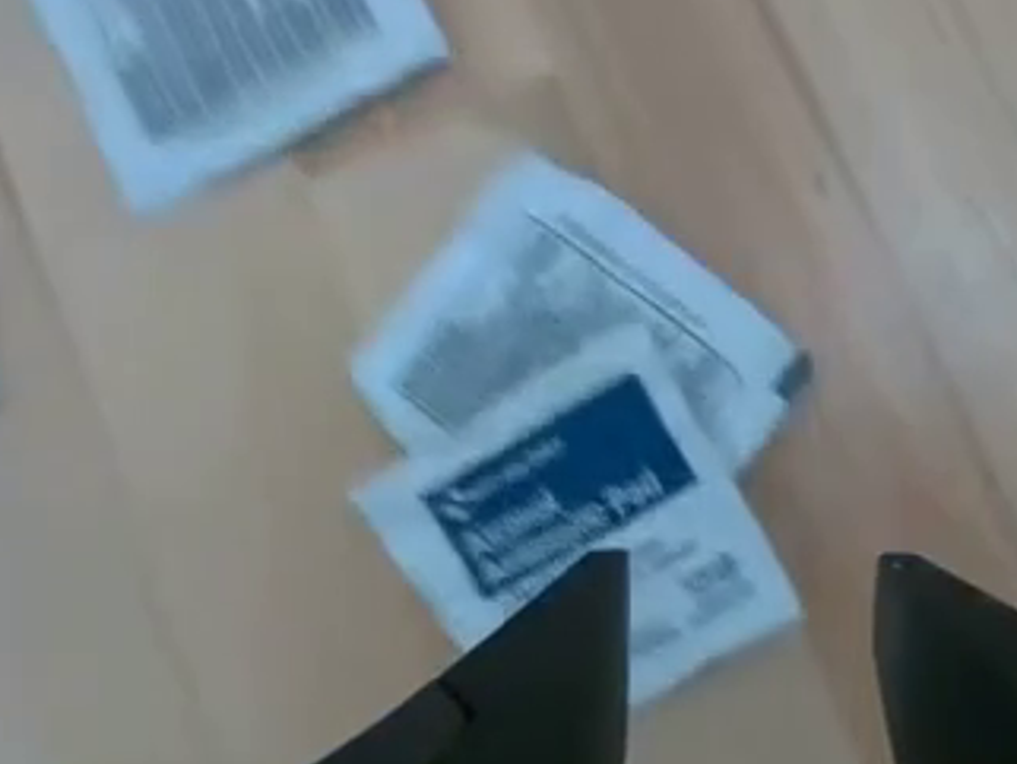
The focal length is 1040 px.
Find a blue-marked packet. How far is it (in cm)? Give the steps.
Pixel: (581, 473)
Opposite edges: (451, 635), (727, 460)
Apparent span = sqrt((727 - 451)**2 + (635 - 460)**2) = 327 px
Real span ~ 4.7 cm
Distance = focal length * real span / apparent span = 1040 * 4.7 / 327 = 14.9 cm
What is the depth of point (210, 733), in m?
0.152
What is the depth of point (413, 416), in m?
0.156
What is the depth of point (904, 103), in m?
0.161
